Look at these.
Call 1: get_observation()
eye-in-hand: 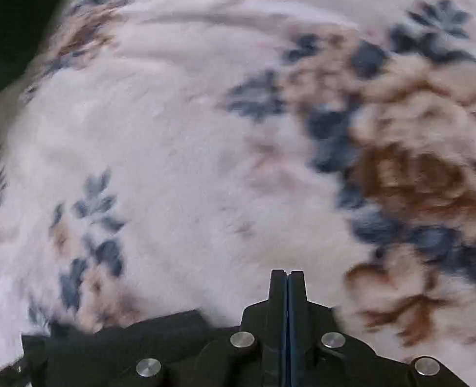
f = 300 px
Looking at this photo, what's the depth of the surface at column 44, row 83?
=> 12.8 inches
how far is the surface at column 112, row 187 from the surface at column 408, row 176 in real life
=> 8.5 inches
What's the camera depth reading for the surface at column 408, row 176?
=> 5.6 inches
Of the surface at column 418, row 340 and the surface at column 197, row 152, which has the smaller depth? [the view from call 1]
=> the surface at column 418, row 340
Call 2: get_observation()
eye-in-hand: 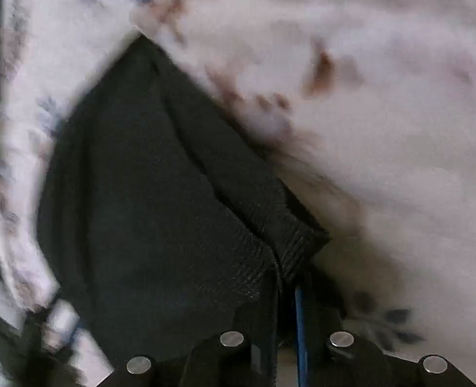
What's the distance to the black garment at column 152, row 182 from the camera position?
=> 8.1 inches
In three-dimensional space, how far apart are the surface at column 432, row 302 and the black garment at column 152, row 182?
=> 7.5 inches
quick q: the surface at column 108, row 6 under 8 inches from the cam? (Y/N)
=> N
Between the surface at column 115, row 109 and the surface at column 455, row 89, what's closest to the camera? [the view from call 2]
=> the surface at column 455, row 89
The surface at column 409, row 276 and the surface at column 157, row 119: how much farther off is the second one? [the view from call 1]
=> 3.5 inches
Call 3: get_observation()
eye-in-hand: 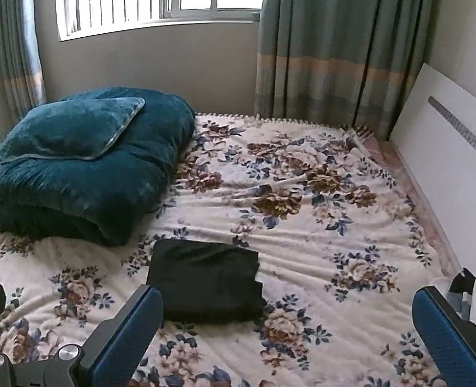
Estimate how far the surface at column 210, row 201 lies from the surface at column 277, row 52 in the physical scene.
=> 35.4 inches
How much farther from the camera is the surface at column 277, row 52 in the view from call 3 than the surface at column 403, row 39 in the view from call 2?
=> 51.5 inches
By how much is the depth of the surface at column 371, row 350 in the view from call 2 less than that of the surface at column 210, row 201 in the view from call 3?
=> 37.3 inches
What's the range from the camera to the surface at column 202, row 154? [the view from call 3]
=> 48.6 inches
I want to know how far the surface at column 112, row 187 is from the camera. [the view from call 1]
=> 9.2 inches
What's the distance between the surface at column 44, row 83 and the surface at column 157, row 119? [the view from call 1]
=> 9.6 inches
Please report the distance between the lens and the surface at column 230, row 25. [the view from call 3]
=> 56.3 inches
